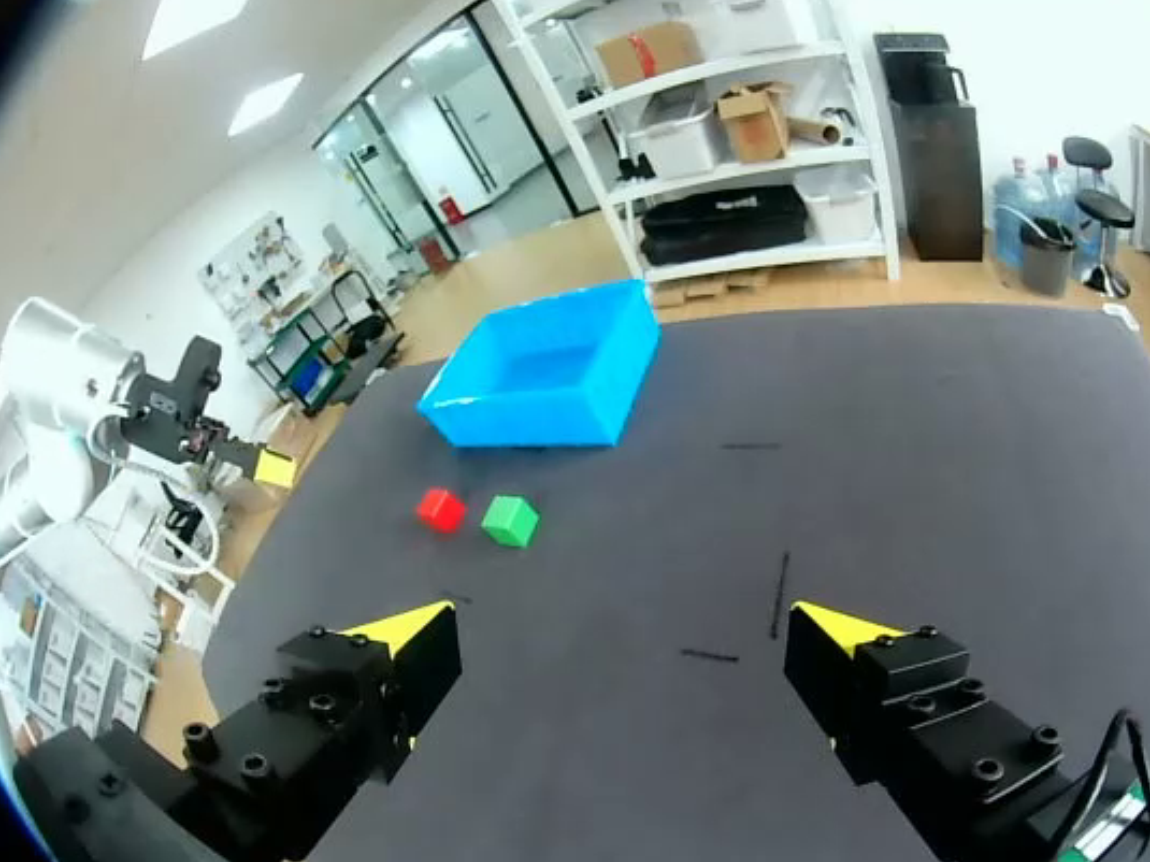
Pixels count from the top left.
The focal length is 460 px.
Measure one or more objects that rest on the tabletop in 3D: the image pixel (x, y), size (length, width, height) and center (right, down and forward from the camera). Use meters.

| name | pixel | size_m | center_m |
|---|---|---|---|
| green cube | [510, 521] | [0.034, 0.031, 0.028] | [-0.052, 0.077, 0.372] |

